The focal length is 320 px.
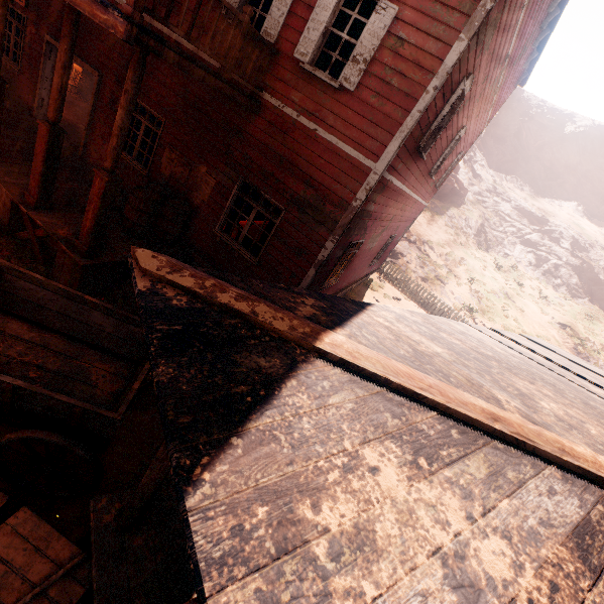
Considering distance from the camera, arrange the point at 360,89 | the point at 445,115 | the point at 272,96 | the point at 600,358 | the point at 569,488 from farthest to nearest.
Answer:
the point at 600,358, the point at 445,115, the point at 272,96, the point at 360,89, the point at 569,488

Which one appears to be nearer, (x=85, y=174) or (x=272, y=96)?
(x=272, y=96)

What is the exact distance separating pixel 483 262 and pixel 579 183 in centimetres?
3364

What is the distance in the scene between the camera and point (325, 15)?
5.97 m

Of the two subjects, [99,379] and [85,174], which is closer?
[99,379]

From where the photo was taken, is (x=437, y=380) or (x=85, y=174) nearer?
(x=437, y=380)

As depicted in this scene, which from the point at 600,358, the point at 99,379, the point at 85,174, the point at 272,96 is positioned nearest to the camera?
the point at 99,379

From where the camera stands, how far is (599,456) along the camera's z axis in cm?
204

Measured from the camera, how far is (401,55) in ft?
18.6

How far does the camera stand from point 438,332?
377 centimetres

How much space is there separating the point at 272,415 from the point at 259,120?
7113 mm

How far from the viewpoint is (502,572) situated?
129cm

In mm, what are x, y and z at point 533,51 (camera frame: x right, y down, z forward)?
(8221, -8874, 11662)

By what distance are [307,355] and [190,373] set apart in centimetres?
67

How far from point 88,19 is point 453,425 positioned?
12.1 meters

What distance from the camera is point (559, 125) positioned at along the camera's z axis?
5004cm

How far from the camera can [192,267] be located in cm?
217

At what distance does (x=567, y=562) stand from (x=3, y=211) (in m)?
9.52

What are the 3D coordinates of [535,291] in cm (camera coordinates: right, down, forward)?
(2155, -91, 3026)

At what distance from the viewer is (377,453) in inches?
60.1

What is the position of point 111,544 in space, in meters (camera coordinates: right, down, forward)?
(-1.82, 2.30, 3.02)

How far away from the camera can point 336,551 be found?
115 cm

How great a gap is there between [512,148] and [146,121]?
56.1m
